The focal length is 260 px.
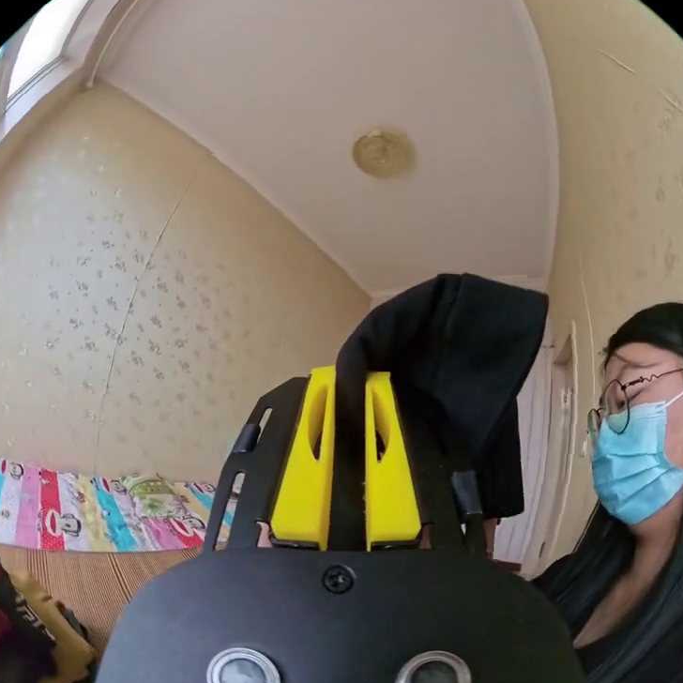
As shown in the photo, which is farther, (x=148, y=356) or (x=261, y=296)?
(x=261, y=296)

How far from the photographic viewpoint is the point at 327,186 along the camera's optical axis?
2492 mm

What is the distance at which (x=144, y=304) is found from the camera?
166.3 cm

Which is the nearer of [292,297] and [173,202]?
[173,202]

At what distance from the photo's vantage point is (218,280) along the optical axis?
7.190 ft

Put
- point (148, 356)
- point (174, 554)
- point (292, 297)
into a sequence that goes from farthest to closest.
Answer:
point (292, 297) > point (148, 356) > point (174, 554)

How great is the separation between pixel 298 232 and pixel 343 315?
1.27 metres

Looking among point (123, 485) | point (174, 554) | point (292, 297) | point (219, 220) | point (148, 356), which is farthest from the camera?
point (292, 297)

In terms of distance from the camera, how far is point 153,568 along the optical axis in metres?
0.68

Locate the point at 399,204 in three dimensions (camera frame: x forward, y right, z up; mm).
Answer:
(2541, 582, 1434)

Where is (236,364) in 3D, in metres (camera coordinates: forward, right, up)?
(2.320, -0.957, -0.195)

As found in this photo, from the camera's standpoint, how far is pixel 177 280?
1.89 metres

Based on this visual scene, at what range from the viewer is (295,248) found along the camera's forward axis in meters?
2.99

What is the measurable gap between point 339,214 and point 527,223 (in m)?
2.04

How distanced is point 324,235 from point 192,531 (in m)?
3.22

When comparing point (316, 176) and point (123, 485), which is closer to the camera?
point (123, 485)

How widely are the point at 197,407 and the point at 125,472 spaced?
0.79 metres

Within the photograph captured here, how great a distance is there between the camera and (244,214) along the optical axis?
243.6 cm

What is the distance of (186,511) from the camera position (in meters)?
1.32

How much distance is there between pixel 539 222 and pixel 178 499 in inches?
156.91

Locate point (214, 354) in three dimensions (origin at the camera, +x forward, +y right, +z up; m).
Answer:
(2.142, -1.093, -0.089)

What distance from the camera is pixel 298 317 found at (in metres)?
2.99

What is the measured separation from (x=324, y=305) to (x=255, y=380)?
134.6 cm
